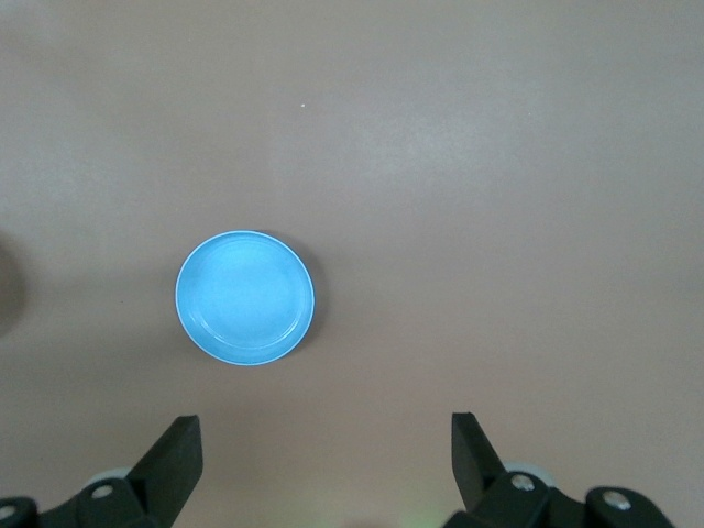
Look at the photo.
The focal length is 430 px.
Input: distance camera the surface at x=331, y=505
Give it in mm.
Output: 689 mm
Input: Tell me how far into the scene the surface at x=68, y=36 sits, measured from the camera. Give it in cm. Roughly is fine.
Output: 56 cm
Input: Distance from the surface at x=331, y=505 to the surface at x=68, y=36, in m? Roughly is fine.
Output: 0.79 m
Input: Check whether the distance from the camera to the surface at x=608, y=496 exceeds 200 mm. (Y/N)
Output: N
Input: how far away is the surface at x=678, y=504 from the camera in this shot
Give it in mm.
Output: 692 mm
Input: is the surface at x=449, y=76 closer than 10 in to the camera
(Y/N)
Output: N
